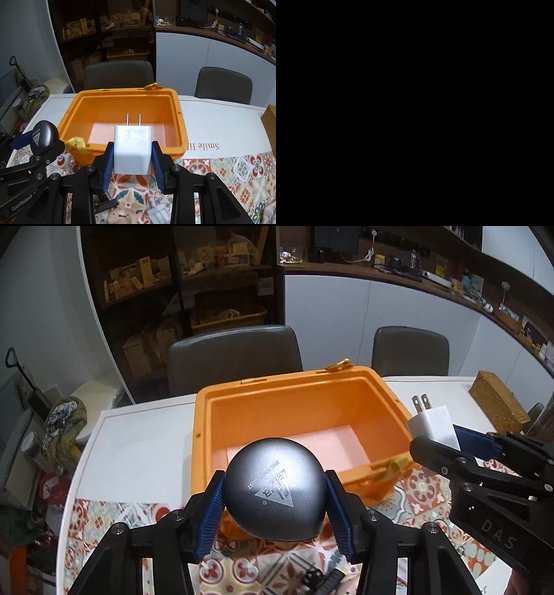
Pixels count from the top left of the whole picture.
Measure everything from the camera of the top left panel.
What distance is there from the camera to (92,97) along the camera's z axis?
0.35 m

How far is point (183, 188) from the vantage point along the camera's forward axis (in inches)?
2.13

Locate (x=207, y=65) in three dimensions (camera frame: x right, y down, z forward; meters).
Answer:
(0.541, -0.361, 0.789)

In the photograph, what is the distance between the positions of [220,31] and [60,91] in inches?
70.49

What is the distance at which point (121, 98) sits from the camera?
0.34m

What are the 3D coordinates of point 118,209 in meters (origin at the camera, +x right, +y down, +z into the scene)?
(-0.043, 0.228, 0.213)

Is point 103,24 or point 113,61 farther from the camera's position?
point 103,24

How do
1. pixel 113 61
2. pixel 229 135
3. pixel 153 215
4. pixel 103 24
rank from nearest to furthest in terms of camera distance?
pixel 153 215
pixel 229 135
pixel 113 61
pixel 103 24

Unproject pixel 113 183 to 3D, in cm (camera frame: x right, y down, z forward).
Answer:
(-6.7, 19.7, 29.0)

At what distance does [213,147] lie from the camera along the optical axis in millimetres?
342

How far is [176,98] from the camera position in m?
0.30

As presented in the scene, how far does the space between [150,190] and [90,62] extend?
45.92 inches

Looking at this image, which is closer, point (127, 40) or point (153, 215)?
point (153, 215)

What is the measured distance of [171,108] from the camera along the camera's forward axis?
294mm

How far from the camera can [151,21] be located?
702 millimetres

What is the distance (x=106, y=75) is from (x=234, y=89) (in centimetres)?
67.9

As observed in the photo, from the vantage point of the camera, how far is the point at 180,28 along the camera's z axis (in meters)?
0.68

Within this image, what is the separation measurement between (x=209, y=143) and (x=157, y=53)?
2.203 ft

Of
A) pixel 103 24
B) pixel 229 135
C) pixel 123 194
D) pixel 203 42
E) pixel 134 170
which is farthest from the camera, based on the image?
pixel 103 24

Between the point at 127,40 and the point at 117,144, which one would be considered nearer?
the point at 117,144

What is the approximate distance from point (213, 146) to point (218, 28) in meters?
1.22

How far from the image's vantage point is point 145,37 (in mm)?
1108

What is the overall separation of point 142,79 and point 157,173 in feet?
1.79
